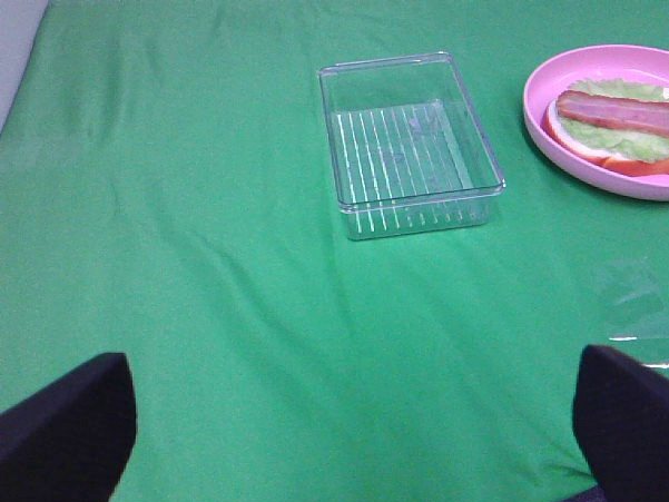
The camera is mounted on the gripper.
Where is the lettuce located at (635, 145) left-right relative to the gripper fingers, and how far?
Maybe 24.8 centimeters to the right.
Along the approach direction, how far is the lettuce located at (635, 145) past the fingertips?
The lettuce located at (635, 145): 37.3 centimeters.
